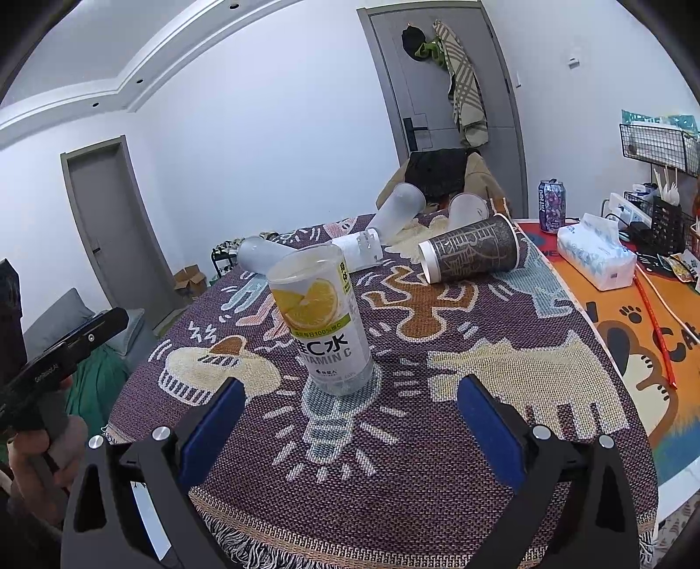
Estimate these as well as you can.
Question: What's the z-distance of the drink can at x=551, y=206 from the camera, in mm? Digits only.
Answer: 418

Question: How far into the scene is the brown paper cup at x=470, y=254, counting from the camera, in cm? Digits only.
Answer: 33.3

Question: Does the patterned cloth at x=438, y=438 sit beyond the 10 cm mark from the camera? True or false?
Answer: True.

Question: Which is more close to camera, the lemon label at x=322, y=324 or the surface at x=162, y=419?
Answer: lemon label at x=322, y=324

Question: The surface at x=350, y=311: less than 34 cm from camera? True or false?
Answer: True.

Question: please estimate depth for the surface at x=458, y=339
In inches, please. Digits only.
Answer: 10.8

